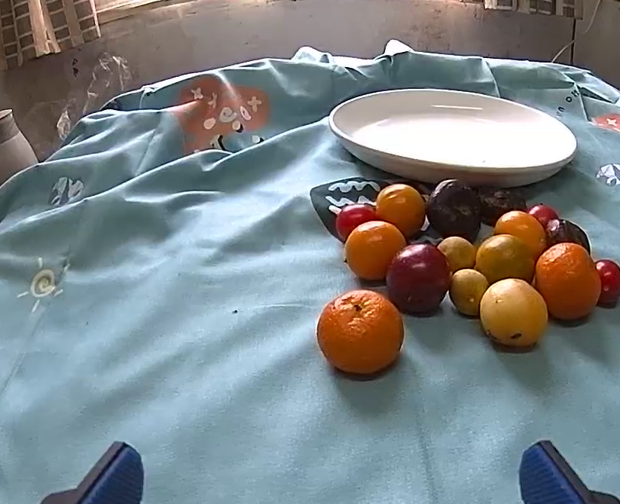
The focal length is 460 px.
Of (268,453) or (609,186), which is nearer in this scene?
(268,453)

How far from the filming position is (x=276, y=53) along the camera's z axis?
121.5 cm

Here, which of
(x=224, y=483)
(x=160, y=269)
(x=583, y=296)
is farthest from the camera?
(x=160, y=269)

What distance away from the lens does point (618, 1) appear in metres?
1.04

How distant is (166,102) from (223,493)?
0.48 m

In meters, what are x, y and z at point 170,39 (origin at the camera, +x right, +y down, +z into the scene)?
(-0.393, -0.610, 1.176)

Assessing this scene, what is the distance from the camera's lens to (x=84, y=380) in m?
0.23

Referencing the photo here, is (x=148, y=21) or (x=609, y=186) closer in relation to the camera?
(x=609, y=186)

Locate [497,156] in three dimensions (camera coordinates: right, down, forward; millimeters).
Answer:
(187, -101, 434)

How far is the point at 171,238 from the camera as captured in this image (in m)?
0.35

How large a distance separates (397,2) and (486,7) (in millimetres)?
267

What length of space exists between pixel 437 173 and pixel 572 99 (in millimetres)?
368

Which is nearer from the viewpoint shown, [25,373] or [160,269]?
[25,373]

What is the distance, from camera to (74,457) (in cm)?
19.2

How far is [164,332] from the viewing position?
26.5cm

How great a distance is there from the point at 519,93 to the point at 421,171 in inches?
12.82

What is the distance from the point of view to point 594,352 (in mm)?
223

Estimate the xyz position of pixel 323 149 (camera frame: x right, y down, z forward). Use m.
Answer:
(0.013, -0.104, 0.463)

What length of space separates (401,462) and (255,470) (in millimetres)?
65

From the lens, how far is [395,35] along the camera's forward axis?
118.3cm

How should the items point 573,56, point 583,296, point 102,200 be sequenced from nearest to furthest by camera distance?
point 583,296, point 102,200, point 573,56

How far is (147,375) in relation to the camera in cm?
23.7

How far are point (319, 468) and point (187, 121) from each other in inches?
15.94
